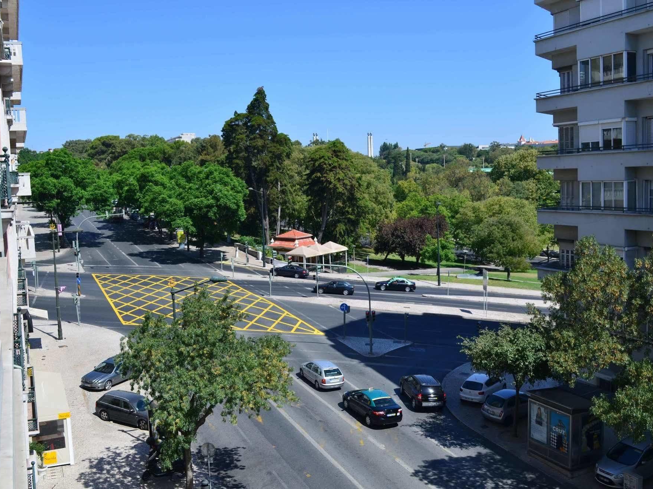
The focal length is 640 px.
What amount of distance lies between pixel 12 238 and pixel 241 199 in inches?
2023

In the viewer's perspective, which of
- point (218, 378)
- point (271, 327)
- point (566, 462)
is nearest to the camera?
point (218, 378)

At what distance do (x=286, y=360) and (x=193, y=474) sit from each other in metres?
14.3

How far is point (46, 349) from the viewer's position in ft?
118

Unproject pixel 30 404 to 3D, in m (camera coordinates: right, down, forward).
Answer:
(-10.08, 5.46, 21.87)

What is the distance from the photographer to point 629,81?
25010 millimetres

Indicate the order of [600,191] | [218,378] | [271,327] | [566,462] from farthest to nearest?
1. [271,327]
2. [600,191]
3. [566,462]
4. [218,378]

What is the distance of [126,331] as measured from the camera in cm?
4052

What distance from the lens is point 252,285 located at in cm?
5503

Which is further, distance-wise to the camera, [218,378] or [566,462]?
[566,462]

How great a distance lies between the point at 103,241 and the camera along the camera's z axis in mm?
79198

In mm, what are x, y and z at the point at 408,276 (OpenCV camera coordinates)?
(8874, 3469, 68572)

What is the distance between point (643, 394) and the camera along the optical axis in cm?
1665

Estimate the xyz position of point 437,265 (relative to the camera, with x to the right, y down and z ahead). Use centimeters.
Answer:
(1270, 242, 7290)

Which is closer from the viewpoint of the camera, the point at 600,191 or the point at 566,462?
the point at 566,462

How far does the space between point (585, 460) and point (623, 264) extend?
7.12 metres

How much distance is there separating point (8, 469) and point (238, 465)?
20.3 meters

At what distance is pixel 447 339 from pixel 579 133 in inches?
663

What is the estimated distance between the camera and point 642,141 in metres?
25.1

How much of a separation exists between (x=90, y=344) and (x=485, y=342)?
2385 cm

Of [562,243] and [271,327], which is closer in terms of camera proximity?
[562,243]

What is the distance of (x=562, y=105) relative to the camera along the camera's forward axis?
1089 inches

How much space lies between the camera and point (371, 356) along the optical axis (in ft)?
119
